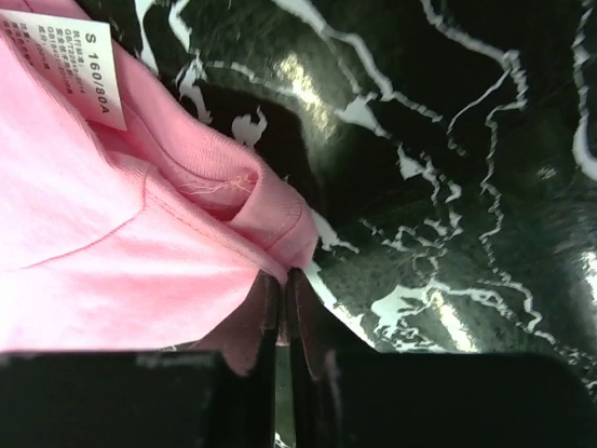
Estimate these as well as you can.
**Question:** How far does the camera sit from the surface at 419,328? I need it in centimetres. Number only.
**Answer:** 15

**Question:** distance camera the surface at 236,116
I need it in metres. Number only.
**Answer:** 0.12

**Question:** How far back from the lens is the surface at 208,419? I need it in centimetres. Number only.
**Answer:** 5

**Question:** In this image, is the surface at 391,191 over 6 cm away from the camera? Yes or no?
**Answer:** yes

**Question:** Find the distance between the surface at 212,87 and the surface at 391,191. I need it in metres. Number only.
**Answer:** 0.06

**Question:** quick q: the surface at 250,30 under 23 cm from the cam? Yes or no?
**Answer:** yes

